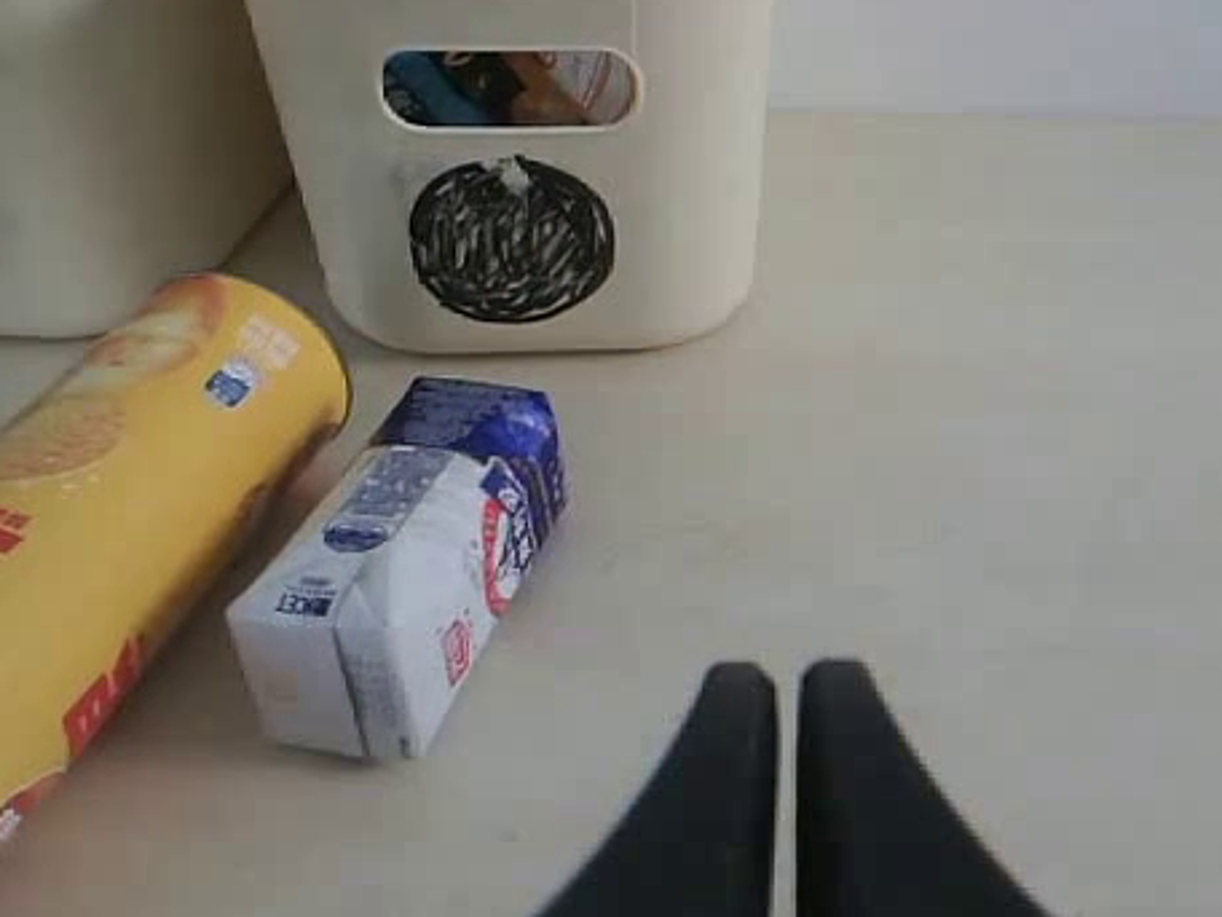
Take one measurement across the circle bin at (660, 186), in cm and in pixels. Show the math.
Real size ≈ 15.8 cm
Edges: (272, 83), (767, 83)
Apparent size = 767 − 272 = 495 px
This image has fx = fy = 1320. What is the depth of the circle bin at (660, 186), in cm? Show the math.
Depth = focal length × real size ÷ apparent size = 1320 × 15.8 ÷ 495 = 42.1 cm
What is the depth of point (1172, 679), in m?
0.36
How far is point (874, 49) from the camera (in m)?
0.65
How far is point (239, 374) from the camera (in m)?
0.37
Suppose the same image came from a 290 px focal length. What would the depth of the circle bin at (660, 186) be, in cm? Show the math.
Depth = focal length × real size ÷ apparent size = 290 × 15.8 ÷ 495 = 9.3 cm
